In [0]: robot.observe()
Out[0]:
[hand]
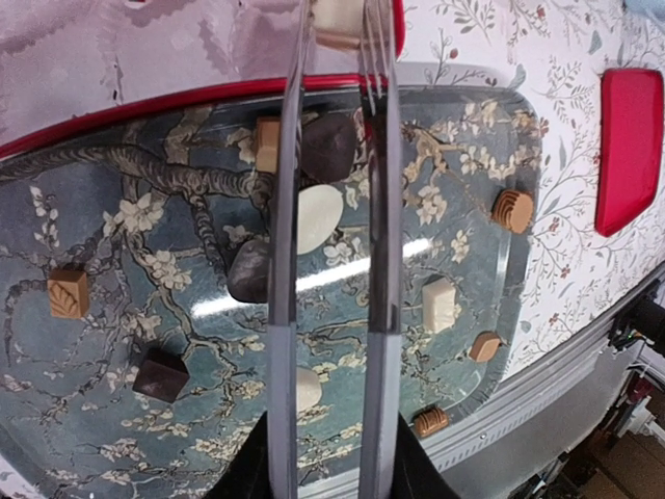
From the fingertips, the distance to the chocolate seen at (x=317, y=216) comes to 10.4 centimetres.
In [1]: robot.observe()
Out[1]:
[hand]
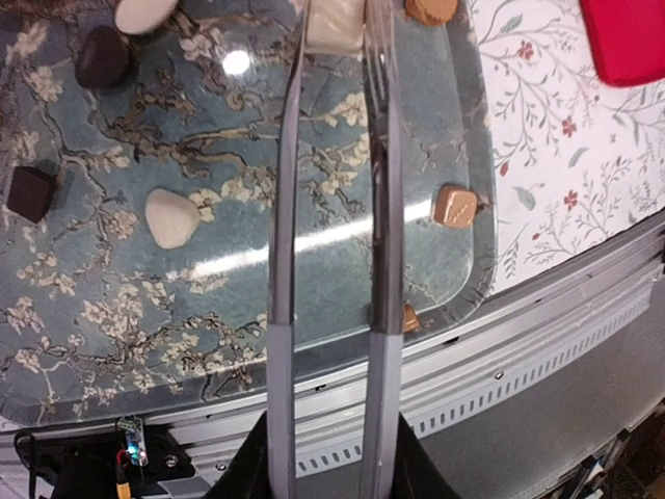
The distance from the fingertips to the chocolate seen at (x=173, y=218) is 13.3 centimetres.
